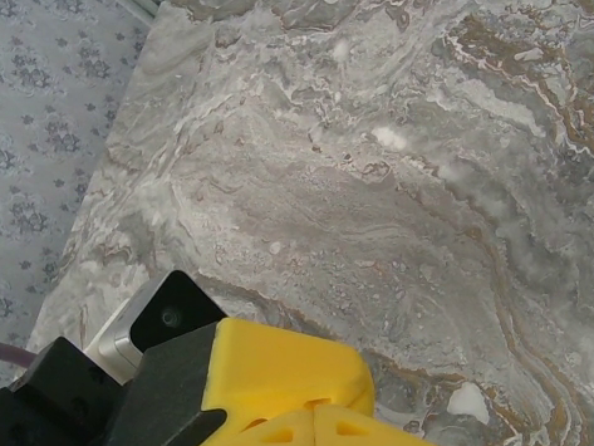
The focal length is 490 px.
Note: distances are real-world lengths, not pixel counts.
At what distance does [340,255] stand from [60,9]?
0.571m

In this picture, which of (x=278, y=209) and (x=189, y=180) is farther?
(x=189, y=180)

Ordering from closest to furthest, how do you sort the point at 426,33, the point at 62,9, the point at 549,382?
1. the point at 549,382
2. the point at 426,33
3. the point at 62,9

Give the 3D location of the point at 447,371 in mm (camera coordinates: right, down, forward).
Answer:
(79, 78, 251)

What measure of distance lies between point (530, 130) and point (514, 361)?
0.129m

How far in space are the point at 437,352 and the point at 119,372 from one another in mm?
162

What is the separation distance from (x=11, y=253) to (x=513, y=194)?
0.602 m

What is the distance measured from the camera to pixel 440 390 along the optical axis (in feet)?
0.821

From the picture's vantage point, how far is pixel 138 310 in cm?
18.7

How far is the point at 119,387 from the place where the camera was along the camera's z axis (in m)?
0.157

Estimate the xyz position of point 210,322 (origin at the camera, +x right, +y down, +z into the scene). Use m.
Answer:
(-0.037, 0.043, 0.210)

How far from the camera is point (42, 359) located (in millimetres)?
140

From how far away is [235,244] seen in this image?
39.9cm

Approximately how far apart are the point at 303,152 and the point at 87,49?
461 mm

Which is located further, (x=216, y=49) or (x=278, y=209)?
(x=216, y=49)

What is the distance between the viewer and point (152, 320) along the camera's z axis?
188 millimetres

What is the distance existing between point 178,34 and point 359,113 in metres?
0.355

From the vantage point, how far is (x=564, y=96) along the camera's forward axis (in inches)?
10.56

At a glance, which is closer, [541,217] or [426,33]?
[541,217]

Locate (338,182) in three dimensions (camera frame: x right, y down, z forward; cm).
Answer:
(3.0, -2.8, 35.2)

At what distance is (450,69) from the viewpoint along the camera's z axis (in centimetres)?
32.6

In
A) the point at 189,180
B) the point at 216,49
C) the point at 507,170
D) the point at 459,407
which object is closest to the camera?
the point at 459,407

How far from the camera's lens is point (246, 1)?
0.540 m
